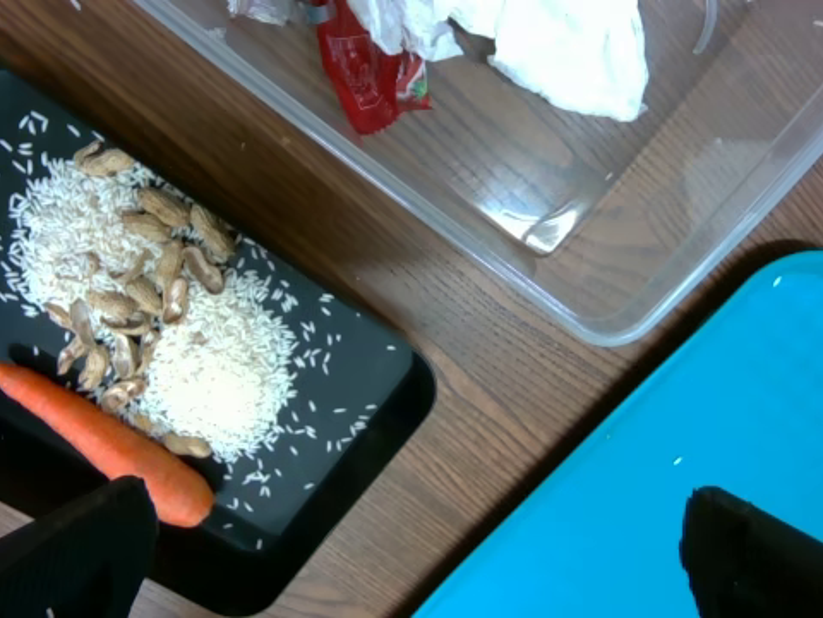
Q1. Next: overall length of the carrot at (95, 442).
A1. 0.130m

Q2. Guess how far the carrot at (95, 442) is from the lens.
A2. 0.291m

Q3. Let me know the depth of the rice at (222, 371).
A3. 0.298m

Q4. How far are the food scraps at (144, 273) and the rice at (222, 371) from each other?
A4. 0.063m

